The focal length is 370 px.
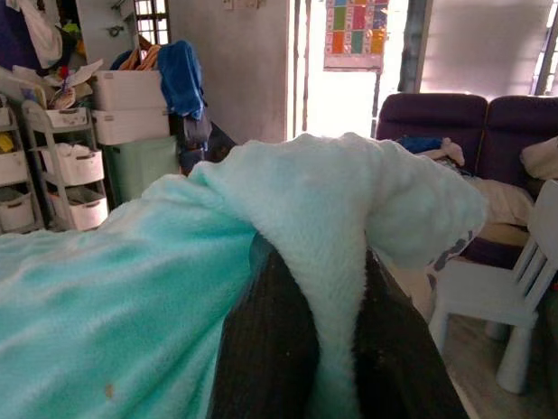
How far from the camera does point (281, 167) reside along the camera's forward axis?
9.0cm

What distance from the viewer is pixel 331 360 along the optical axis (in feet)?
0.201

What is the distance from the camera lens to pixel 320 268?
0.064m

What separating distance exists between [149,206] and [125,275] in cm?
3.1

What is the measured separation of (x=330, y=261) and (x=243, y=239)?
1.68 inches

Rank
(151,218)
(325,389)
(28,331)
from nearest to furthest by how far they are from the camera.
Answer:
(325,389)
(28,331)
(151,218)

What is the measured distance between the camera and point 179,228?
10.8 centimetres

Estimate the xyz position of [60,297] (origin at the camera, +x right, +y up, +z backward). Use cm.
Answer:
(-5.7, -2.3, -9.6)

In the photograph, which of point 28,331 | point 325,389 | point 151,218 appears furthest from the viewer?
point 151,218

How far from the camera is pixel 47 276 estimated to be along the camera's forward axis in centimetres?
10.9

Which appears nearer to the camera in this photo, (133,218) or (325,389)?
(325,389)

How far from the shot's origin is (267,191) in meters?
0.084

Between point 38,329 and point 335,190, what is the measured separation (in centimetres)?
8.0

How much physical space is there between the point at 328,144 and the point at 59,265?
0.292ft

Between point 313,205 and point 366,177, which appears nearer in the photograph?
point 313,205

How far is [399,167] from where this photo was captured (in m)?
0.124

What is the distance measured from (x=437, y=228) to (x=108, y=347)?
115 millimetres

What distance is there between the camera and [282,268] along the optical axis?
6.6 cm

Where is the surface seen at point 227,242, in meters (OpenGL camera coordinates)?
(-0.014, -0.009, -0.102)

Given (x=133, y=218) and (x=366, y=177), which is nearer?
(x=366, y=177)

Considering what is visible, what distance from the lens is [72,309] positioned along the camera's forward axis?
9.2 cm

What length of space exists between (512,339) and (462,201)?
124.7 centimetres

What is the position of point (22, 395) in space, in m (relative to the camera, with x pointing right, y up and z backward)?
(-0.056, -0.041, -0.081)
